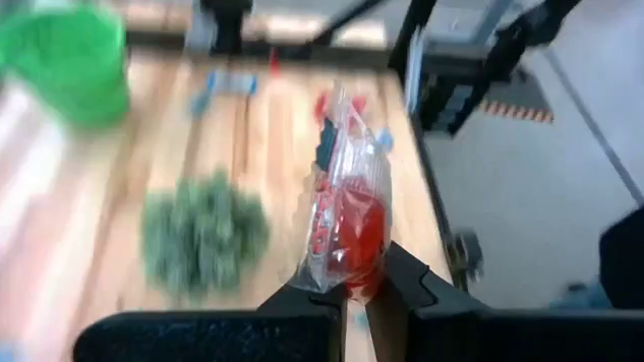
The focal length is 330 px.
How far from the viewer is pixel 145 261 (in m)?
0.334

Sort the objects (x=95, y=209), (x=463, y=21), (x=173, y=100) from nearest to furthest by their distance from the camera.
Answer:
(x=95, y=209), (x=173, y=100), (x=463, y=21)

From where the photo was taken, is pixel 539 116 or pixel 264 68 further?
pixel 539 116

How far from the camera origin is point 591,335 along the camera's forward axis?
0.035 metres

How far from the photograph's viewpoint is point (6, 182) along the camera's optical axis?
464 millimetres

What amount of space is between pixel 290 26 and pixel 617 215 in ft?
6.362

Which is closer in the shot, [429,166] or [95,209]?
[95,209]

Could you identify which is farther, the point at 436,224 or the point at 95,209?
the point at 436,224

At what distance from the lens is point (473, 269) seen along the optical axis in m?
0.455

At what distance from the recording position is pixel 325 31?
0.655 m

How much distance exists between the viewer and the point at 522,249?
1484 millimetres

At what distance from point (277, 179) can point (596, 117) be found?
2.495m

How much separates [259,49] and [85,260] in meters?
0.490

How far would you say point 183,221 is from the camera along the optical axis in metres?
0.333

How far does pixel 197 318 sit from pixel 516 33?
0.833 meters

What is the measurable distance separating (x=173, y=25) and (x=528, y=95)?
2.183 meters

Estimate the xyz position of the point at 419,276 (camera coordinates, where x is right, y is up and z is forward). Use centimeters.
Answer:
(2.1, -2.1, 7.2)

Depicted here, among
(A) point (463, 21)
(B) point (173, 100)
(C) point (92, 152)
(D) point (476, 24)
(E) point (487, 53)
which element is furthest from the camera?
(A) point (463, 21)

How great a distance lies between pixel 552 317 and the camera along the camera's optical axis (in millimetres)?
35

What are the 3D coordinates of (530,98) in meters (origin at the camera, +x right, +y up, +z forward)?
(1.338, 0.532, 2.090)

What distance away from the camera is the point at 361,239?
3.34 inches

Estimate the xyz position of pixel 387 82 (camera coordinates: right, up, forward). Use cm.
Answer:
(13.9, 21.0, 70.5)

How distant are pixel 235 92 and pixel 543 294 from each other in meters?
1.485
